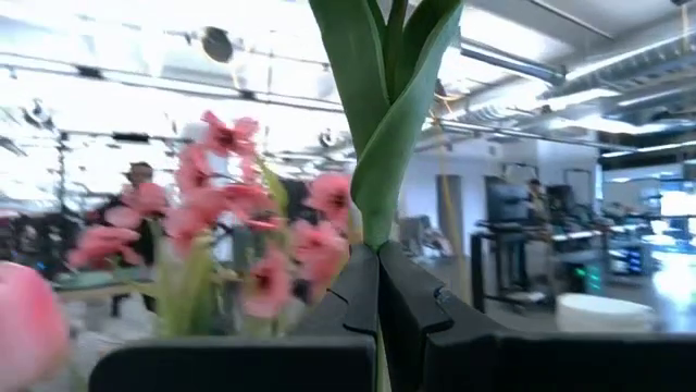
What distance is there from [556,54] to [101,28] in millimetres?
4340

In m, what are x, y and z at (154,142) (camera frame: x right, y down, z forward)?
(-1.666, -0.491, 2.978)

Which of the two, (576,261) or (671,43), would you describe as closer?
(671,43)

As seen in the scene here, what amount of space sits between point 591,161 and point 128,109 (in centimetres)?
559.2

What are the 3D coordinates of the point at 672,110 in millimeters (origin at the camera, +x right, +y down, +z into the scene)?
(3965, -1100, 4298)

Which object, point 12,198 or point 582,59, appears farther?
point 582,59

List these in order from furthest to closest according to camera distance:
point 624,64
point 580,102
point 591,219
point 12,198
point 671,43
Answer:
1. point 591,219
2. point 580,102
3. point 624,64
4. point 671,43
5. point 12,198

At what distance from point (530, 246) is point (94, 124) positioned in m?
4.697

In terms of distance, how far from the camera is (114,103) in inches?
116.53

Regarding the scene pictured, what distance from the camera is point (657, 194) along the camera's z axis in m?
4.395

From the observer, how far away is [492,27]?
324.2cm

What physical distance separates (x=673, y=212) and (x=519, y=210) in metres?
1.941

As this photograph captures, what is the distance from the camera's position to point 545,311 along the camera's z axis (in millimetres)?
3777

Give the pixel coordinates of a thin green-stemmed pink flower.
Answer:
[374, 120]

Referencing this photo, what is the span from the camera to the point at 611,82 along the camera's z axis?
3.831 meters

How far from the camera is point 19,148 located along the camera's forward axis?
262.1 cm

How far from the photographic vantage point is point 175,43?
3.163m

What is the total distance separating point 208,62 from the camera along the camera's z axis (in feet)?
10.949
